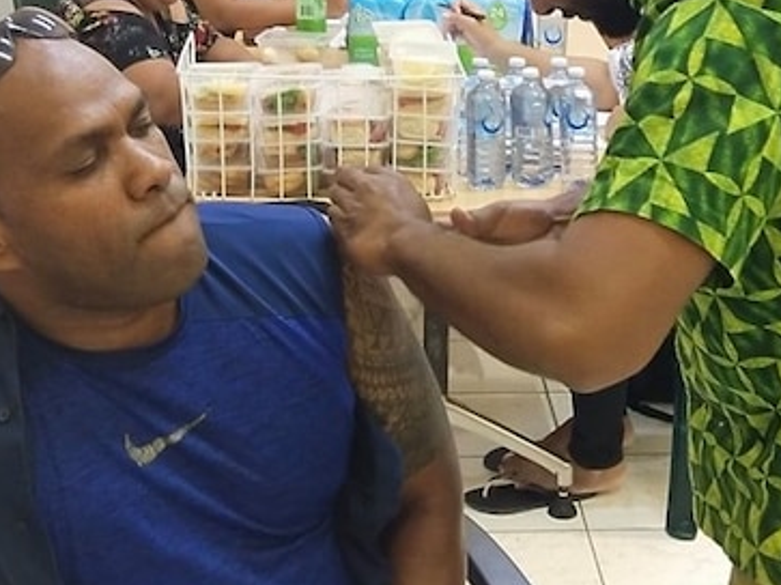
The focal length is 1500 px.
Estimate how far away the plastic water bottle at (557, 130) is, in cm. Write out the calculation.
Endpoints: (550, 56), (563, 172)
Physical span ≈ 20.5 cm
Span in pixels = √((563 - 550)² + (172 - 56)²) = 117 px
Depth = focal length × physical span / span in pixels = 1500 × 20.5 / 117 = 262.8 cm
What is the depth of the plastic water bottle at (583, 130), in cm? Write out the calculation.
Endpoints: (579, 67), (581, 181)
Physical span ≈ 20.0 cm
Span in pixels = √((581 - 579)² + (181 - 67)²) = 114 px
Depth = focal length × physical span / span in pixels = 1500 × 20.0 / 114 = 263.2 cm
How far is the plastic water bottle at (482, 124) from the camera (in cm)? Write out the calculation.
Endpoints: (486, 60), (485, 189)
Physical span ≈ 21.9 cm
Span in pixels = √((486 - 485)² + (189 - 60)²) = 129 px
Depth = focal length × physical span / span in pixels = 1500 × 21.9 / 129 = 254.7 cm
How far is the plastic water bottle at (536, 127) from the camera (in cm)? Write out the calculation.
Endpoints: (530, 66), (533, 189)
Physical span ≈ 21.1 cm
Span in pixels = √((533 - 530)² + (189 - 66)²) = 123 px
Depth = focal length × physical span / span in pixels = 1500 × 21.1 / 123 = 257.3 cm
